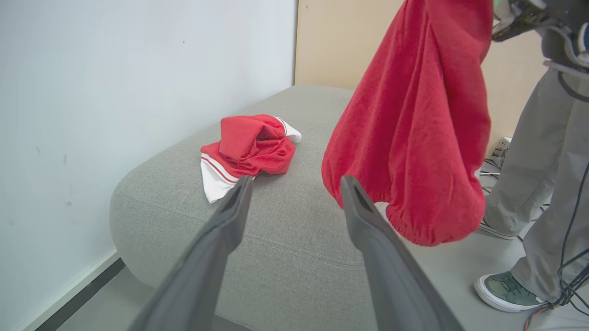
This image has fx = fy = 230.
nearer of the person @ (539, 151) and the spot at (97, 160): the spot at (97, 160)
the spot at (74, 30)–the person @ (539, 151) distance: 1130 mm
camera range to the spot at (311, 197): 385 mm
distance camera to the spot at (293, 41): 1316 mm
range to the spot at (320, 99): 899 mm
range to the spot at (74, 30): 388 mm
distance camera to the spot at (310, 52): 1283 mm
